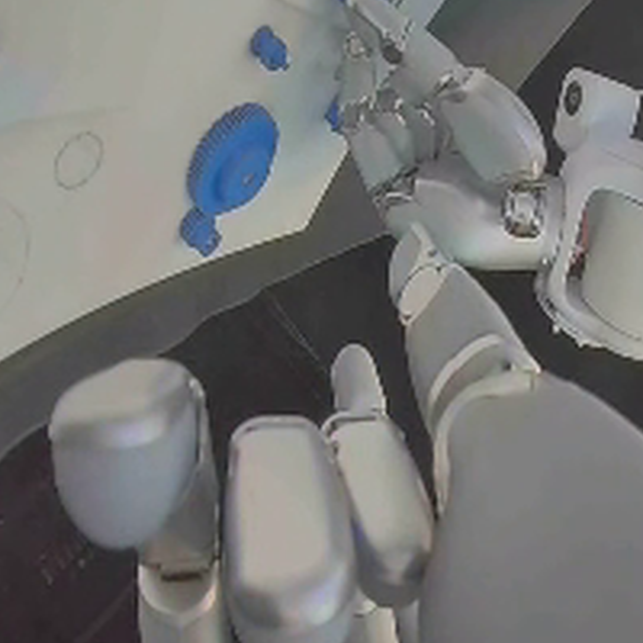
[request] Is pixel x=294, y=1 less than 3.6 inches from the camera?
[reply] No
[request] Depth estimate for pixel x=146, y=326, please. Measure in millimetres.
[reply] Somewhere near 329 millimetres.
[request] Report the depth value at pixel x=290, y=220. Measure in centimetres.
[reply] About 41.7 centimetres from the camera.
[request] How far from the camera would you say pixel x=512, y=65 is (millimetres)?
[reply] Estimated at 567 millimetres.
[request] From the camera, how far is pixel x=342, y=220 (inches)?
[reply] 20.7 inches from the camera.
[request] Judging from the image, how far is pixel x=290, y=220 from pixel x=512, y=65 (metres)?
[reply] I get 0.398 metres.
